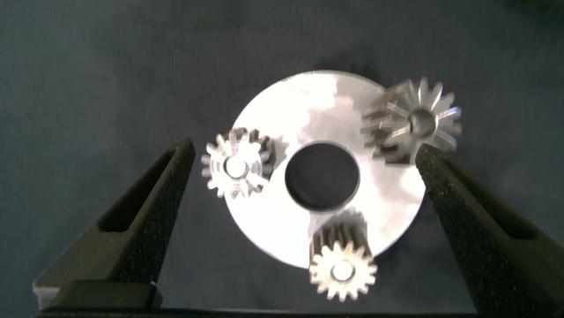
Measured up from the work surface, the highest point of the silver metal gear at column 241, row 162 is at 39 millimetres.
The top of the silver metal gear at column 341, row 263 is 36 millimetres above the work surface.
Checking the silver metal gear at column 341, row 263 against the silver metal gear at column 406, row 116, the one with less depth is the silver metal gear at column 406, row 116.
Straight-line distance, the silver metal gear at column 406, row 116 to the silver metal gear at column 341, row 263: 97 millimetres.
